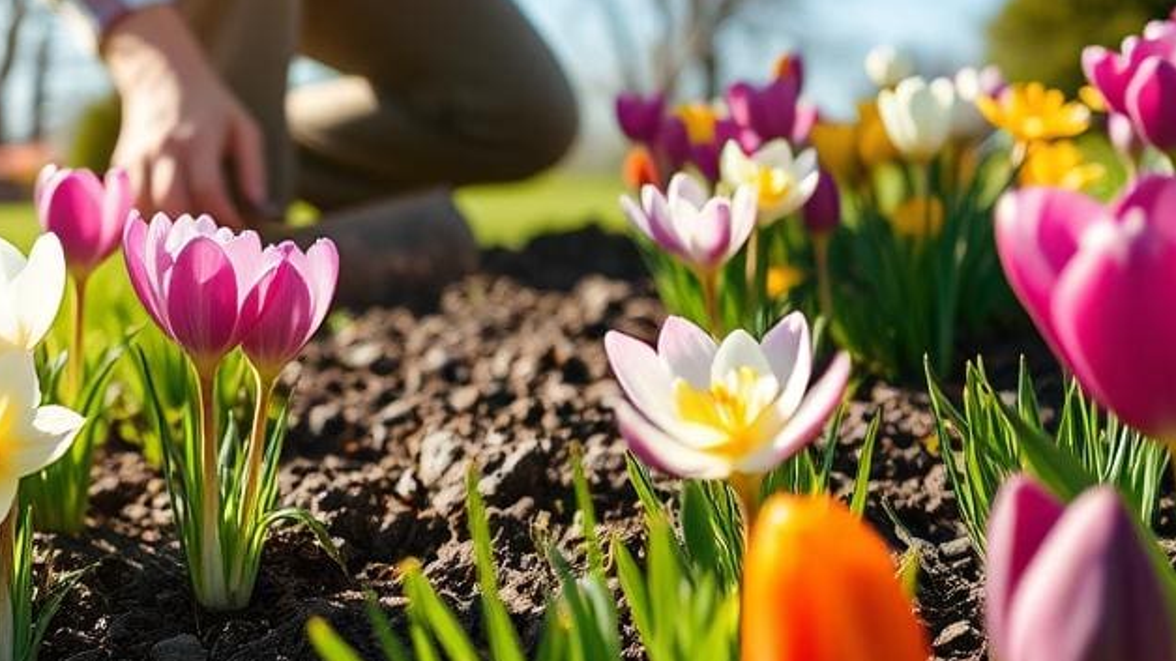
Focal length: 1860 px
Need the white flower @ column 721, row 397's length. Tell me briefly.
It's about 6.2 cm long.

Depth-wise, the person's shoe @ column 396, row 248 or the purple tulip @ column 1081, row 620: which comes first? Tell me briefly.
The purple tulip.

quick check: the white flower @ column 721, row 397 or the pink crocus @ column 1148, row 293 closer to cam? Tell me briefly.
The pink crocus, by the look of it.

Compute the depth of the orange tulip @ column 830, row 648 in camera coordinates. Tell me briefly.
I'd say 38.5 cm.

